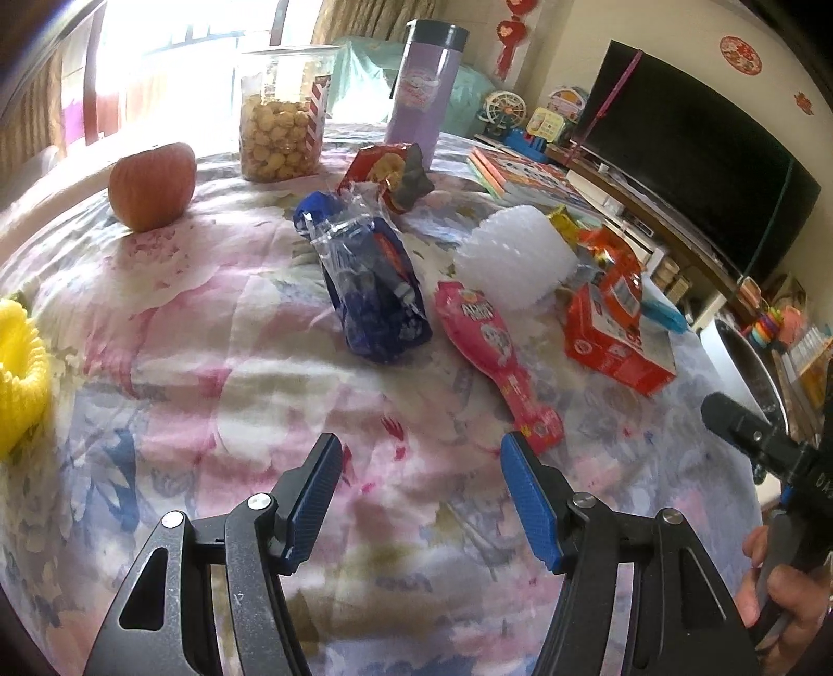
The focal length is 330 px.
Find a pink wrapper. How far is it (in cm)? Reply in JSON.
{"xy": [492, 349], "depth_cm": 16.5}
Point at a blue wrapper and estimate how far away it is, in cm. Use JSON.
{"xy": [373, 281], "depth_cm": 14.2}
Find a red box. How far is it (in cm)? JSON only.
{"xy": [620, 338], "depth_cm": 17.9}
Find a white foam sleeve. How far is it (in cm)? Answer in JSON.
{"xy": [513, 258], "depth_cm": 18.7}
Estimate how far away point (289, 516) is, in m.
0.070
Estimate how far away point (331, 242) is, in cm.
14.3
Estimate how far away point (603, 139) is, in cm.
108.0
